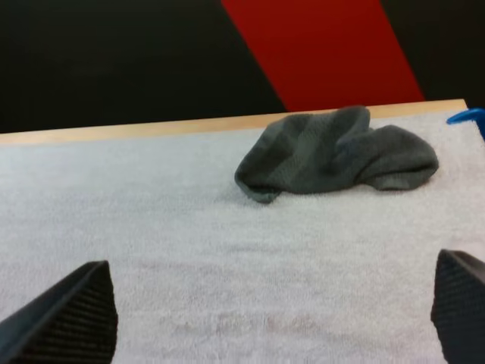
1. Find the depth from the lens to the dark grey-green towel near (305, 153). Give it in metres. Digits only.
0.593
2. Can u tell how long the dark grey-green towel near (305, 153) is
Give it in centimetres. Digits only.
22.7
